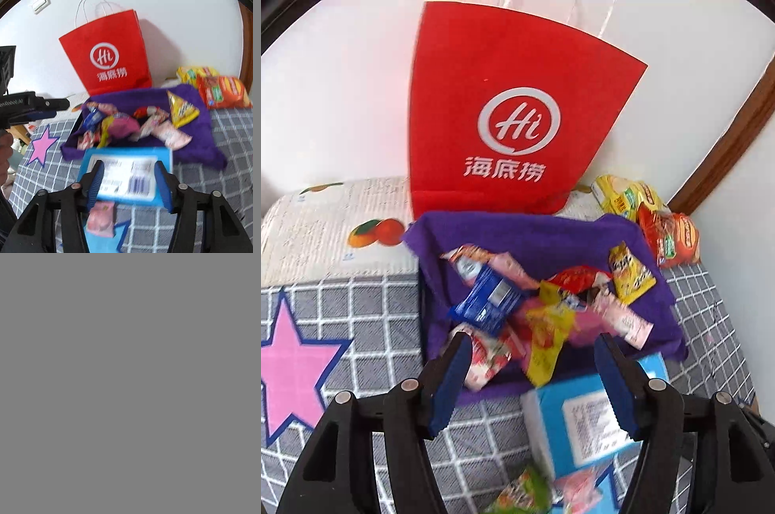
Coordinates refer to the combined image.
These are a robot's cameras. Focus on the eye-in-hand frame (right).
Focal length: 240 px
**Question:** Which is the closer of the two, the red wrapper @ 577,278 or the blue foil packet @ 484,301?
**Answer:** blue foil packet

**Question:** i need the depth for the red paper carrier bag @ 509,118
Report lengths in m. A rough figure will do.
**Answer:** 0.22

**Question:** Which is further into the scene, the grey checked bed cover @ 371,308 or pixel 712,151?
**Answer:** pixel 712,151

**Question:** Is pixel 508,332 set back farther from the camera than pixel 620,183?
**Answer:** no

